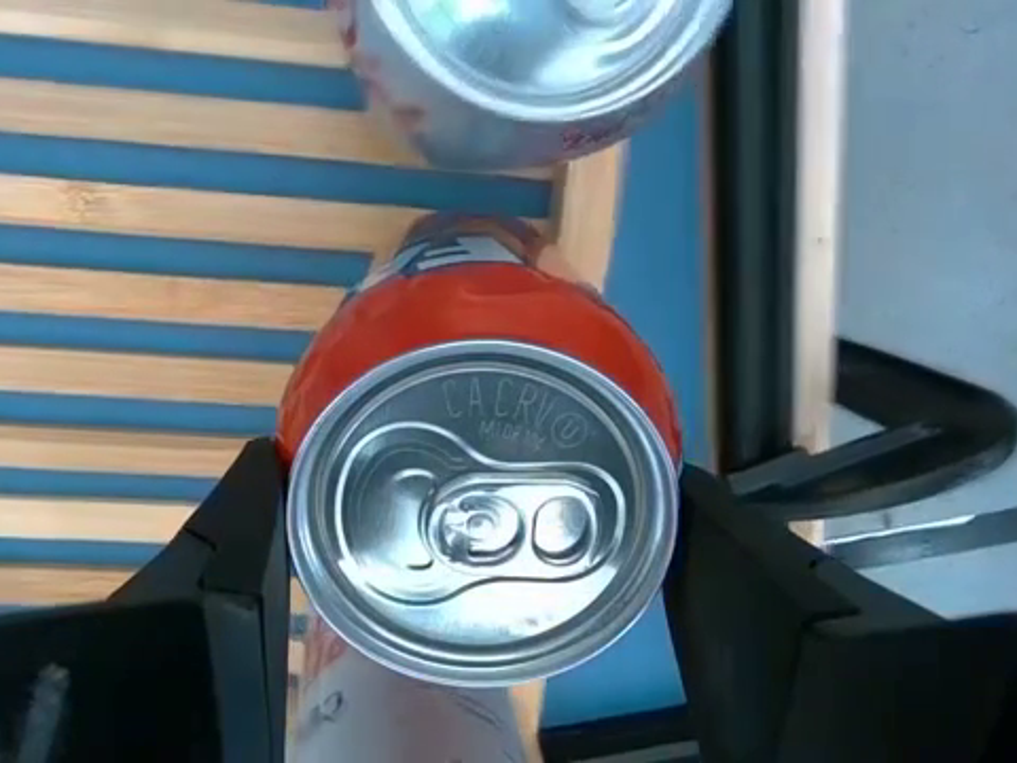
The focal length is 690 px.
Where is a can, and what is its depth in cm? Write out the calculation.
Position in the image: (482, 441)
Opposite edges: (329, 324), (628, 624)
Apparent size = sqrt((628 - 329)^2 + (624 - 324)^2) = 424 px
Actual size: about 6.1 cm
Distance from the camera = focal length * actual size / apparent size = 690 * 6.1 / 424 = 9.9 cm
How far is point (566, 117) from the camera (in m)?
0.099
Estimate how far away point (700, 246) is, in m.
0.235
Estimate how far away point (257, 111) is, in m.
0.209
